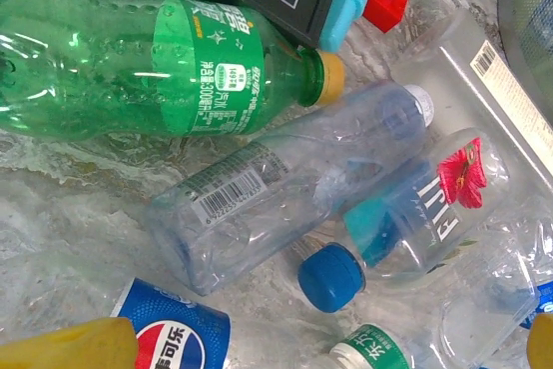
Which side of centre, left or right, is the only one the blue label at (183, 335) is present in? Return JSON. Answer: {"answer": "left"}
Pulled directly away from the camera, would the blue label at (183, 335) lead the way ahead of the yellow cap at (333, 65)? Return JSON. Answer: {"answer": "no"}
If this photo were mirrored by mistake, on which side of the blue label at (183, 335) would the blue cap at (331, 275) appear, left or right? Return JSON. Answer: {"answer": "left"}
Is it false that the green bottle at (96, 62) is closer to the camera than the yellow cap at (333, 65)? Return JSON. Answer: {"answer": "no"}
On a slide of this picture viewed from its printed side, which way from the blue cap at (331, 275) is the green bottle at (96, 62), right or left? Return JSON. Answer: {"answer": "left"}
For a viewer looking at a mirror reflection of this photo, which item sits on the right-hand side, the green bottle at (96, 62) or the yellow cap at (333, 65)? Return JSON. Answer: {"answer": "the green bottle"}
